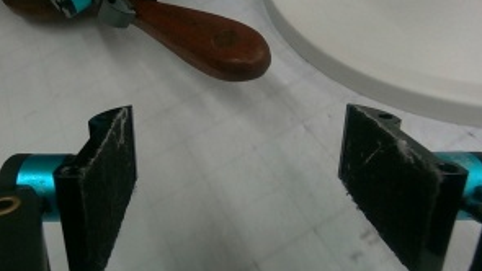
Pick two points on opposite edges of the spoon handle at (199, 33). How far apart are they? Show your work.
Actual span ≈ 2.2 cm
Opposite edges: (189, 64), (206, 12)
Apparent span = √((206 − 189)² + (64 − 12)²) = 55 px
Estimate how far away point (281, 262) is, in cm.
12.0
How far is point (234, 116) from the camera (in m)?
0.158
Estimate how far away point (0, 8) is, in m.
0.251
